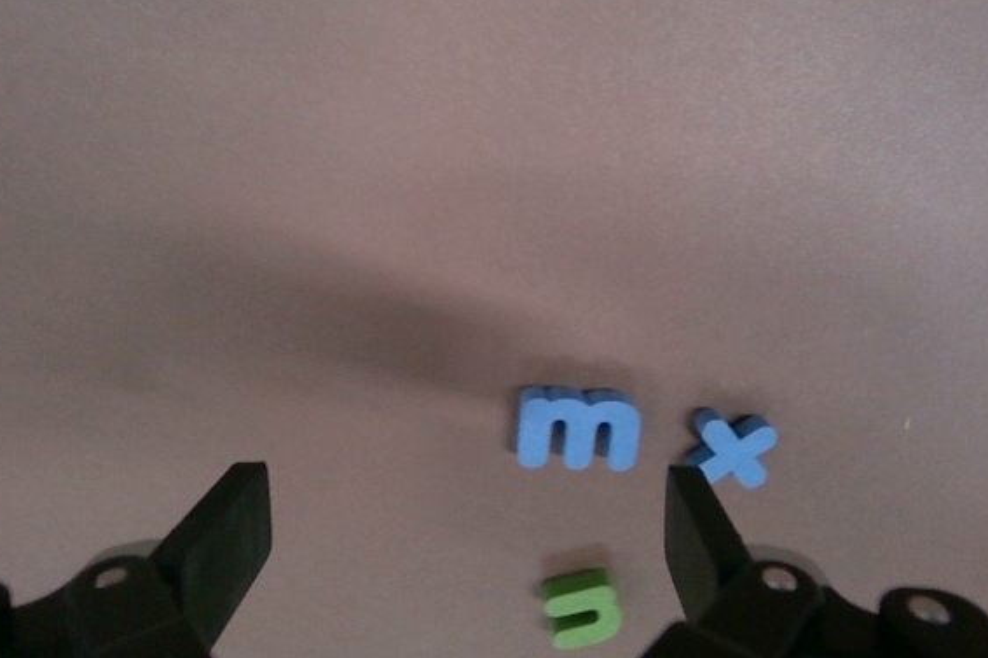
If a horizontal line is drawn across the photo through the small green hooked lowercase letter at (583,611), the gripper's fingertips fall above it.
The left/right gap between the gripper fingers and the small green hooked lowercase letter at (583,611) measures 3.5 cm to the right.
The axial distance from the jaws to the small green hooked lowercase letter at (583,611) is 5.9 cm.
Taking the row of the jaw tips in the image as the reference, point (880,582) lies below it.
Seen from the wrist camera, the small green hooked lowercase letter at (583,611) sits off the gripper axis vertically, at 6.7 cm down.
